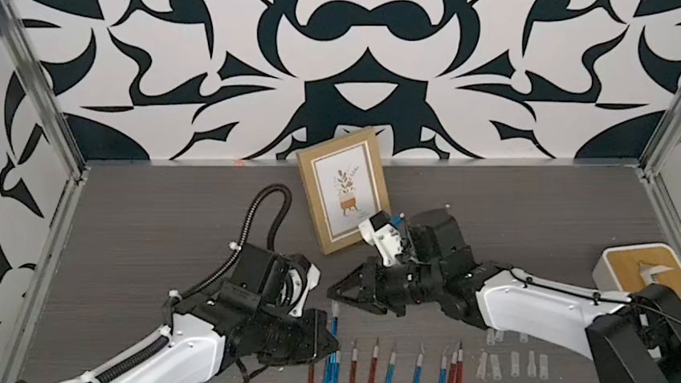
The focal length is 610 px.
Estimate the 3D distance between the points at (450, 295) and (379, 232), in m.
0.174
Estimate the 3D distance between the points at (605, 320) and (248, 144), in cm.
85.5
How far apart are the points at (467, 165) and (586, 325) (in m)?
0.743
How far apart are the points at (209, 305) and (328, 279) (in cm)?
27.2
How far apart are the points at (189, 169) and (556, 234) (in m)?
0.728
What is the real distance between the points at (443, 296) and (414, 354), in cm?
24.3
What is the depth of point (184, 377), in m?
0.577
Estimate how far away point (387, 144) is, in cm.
124.2
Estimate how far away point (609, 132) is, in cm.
121.7
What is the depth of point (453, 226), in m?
0.766
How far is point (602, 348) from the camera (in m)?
0.527
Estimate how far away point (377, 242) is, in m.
0.875
